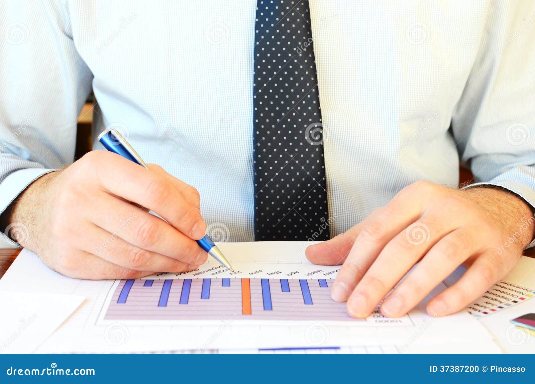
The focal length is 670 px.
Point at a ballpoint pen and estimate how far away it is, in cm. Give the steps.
Location: (132, 156)
Edge pixels: (105, 130), (233, 271)
Size in the image = sqrt((233 - 105)**2 + (271 - 130)**2) = 190 px
Actual size ~ 11.5 cm
Distance from the camera = focal length * actual size / size in the image = 670 * 11.5 / 190 = 40.6 cm
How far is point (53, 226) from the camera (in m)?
0.398
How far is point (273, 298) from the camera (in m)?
0.382
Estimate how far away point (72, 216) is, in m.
0.392
